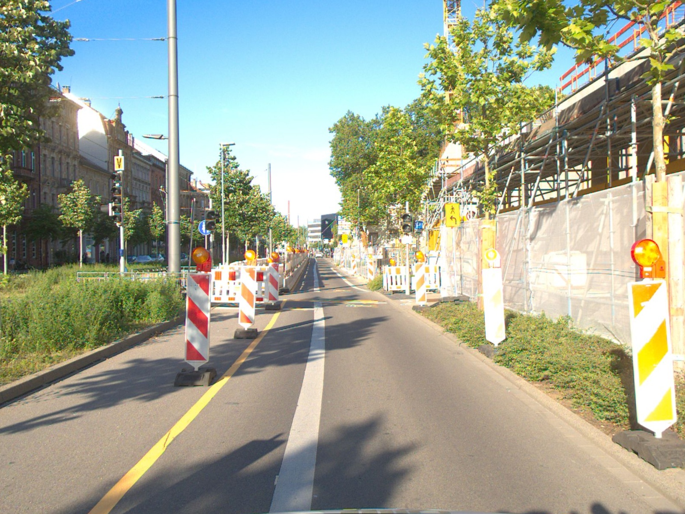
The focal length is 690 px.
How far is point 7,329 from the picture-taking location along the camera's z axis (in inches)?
422

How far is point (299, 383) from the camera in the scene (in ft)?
27.3

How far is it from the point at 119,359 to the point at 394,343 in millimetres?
4550

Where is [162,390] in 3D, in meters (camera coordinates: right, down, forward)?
(-2.04, 1.44, 7.89)

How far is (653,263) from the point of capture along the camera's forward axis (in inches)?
284

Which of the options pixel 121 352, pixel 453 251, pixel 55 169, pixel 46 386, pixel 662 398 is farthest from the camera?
pixel 55 169

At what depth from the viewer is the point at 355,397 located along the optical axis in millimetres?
7435

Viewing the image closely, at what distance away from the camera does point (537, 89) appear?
15166 millimetres

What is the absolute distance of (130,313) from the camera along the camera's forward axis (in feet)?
47.2

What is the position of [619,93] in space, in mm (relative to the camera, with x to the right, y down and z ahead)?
(4426, -2494, 10928)

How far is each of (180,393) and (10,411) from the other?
5.64ft

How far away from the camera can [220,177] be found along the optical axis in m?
33.5

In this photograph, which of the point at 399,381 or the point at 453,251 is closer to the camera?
the point at 399,381

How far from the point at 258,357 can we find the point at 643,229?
5.65 meters

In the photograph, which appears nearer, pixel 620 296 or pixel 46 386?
pixel 46 386

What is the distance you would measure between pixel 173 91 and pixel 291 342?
1019 cm

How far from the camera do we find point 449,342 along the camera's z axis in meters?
12.3

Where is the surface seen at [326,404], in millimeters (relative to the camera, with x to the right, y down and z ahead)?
(-162, 1428, 7028)

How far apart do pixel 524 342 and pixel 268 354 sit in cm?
385

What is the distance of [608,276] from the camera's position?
31.8 feet

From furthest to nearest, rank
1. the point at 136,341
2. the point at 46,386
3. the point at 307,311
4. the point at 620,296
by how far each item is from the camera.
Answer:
the point at 307,311 > the point at 136,341 > the point at 620,296 > the point at 46,386

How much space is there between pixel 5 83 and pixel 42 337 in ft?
11.7

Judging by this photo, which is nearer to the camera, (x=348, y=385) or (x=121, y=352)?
(x=348, y=385)
